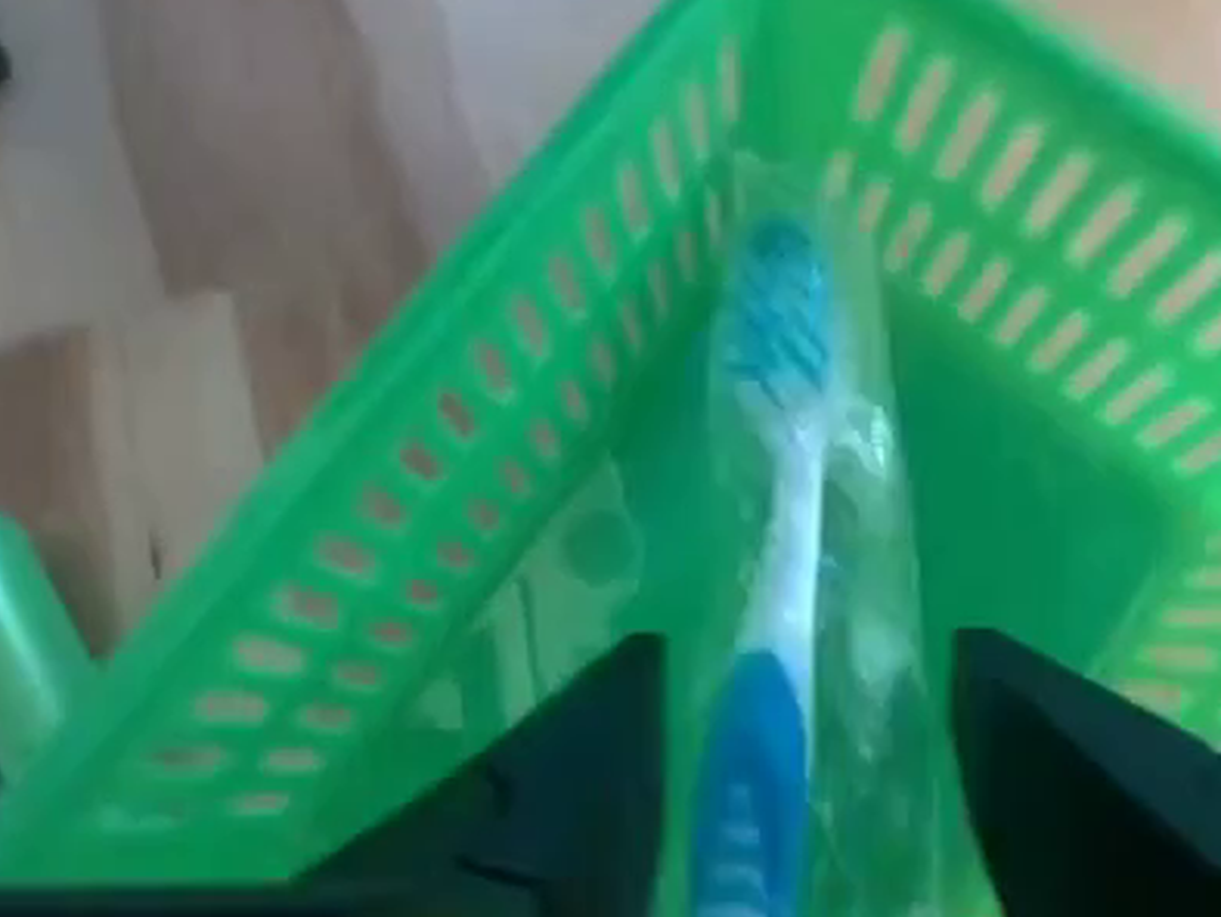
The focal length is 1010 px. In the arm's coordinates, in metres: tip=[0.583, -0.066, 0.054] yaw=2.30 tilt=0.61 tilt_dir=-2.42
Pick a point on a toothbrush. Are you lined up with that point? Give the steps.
Toothbrush: pixel (748, 853)
Where the gripper would land if lowered straight down: (827, 663)
Offset right in the image ≈ -0.008 m
Offset up in the image ≈ -0.018 m
Image right, in the arm's axes = (cos(yaw), sin(yaw)) = (cos(2.30), sin(2.30)) = (-0.666, 0.746)
Image up, in the arm's axes = (-sin(yaw), cos(yaw)) = (-0.746, -0.666)
Move = offset right × image right + offset up × image up = -0.008 × (-0.666, 0.746) + (-0.018) × (-0.746, -0.666) = (0.019, 0.006) m
New position = tip + move = (0.583, -0.066) + (0.019, 0.006) = (0.602, -0.060) m
Distance to move = √(0.019² + 0.006²) = 0.01992 m
Lined up (within 0.02 m)? 0.01992 < 0.02, so yes
